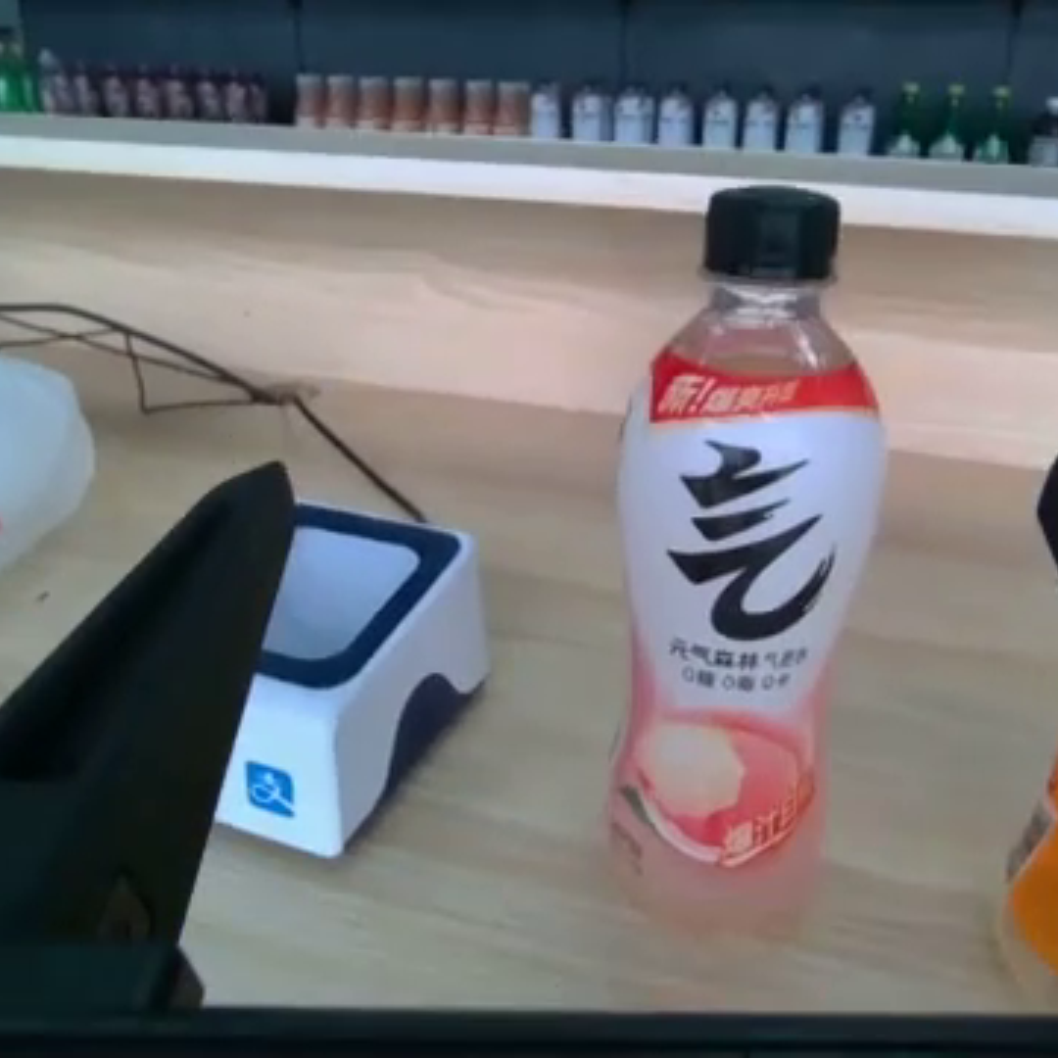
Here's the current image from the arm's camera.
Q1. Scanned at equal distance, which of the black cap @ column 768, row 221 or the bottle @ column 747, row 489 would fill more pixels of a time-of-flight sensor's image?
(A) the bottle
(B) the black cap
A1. A

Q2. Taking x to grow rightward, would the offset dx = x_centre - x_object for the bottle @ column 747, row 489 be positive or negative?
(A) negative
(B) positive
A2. A

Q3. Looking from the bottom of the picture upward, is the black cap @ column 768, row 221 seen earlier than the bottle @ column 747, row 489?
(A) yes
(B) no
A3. B

